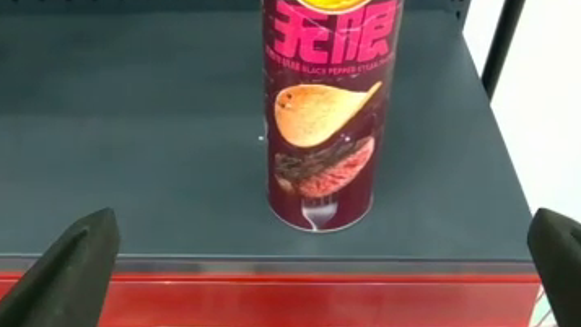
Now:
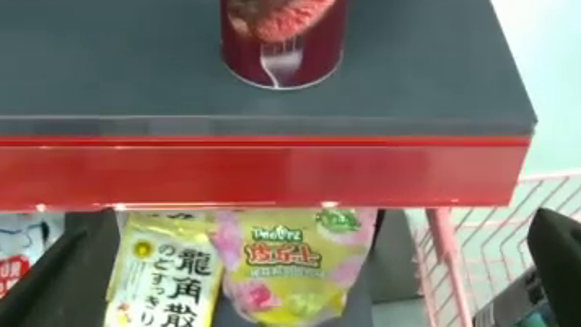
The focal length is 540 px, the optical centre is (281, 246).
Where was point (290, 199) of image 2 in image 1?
[325, 326]
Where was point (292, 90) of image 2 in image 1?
[328, 232]
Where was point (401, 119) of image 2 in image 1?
[422, 259]
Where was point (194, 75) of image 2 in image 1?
[243, 218]
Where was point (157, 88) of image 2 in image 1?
[212, 230]
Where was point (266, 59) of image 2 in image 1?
[306, 209]
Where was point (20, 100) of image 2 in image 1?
hidden
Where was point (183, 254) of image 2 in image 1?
out of view
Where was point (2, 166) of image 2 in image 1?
hidden
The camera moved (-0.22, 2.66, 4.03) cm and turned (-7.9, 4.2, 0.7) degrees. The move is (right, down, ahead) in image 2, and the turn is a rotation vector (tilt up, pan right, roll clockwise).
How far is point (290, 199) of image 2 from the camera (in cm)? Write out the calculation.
Same point in image 1: (325, 326)
Lens distortion: small
Corrected for the turn = (325, 326) rotated by (7.9, -4.2, -0.7) degrees = (286, 251)
Shift in y = 251 - 199 = 52 px
Pixels from centre = 251 - 246 = 5 px
Depth = (focal length * move down - pixels from centre * move ahead) / shift = (540 * 2.66 - 5 * 4.03) / 52 = (1436.4 - 20.15) / 52 = 1416.25 / 52 = 27.2 cm
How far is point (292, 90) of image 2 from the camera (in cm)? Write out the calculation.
Same point in image 1: (328, 232)
Lens distortion: small
Corrected for the turn = (328, 232) rotated by (7.9, -4.2, -0.7) degrees = (288, 157)
Shift in y = 157 - 90 = 67 px
Pixels from centre = 157 - 246 = -89 px
Depth = (focal length * move down - pixels from centre * move ahead) / shift = (540 * 2.66 - (-89) * 4.03) / 67 = (1436.4 - (-358.67)) / 67 = 1795.07 / 67 = 26.8 cm
